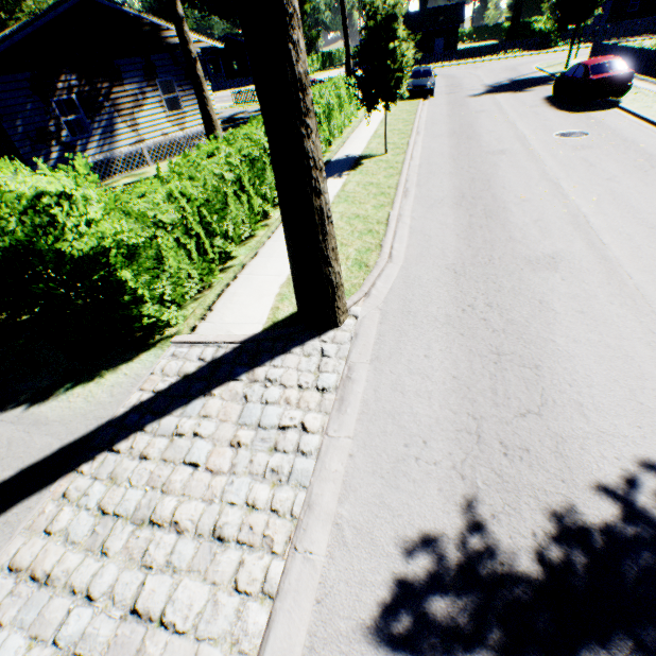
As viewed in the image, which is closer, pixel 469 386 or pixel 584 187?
pixel 469 386

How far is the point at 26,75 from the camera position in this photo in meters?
13.6

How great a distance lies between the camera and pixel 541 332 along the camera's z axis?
5379 mm

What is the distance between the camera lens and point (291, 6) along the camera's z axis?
11.6ft

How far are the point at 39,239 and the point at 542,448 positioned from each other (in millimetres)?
7333

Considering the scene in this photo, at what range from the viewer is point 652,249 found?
6.75 meters

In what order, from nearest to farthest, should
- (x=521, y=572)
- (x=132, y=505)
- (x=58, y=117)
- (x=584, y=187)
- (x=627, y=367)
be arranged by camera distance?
(x=521, y=572), (x=132, y=505), (x=627, y=367), (x=584, y=187), (x=58, y=117)

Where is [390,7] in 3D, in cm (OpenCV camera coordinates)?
(210, -1085, 1162)

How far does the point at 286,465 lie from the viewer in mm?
4152

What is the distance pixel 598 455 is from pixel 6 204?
27.1 ft

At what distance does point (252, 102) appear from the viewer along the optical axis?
114 feet

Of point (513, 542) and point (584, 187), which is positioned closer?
point (513, 542)

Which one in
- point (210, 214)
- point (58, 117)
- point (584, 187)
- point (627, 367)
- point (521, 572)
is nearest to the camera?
point (521, 572)

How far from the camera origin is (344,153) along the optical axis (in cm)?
1501

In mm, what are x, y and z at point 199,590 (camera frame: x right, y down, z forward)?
(-1249, 2541, 3254)

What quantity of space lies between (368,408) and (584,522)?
8.19 ft

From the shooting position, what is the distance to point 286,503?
150 inches

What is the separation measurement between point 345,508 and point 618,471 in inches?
117

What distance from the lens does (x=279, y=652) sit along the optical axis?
287cm

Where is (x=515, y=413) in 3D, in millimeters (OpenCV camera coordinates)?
(2390, 1096, 4349)

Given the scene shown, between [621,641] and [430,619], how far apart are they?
1.46 meters

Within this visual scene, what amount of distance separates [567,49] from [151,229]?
50052 mm

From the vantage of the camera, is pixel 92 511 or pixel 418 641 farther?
pixel 92 511
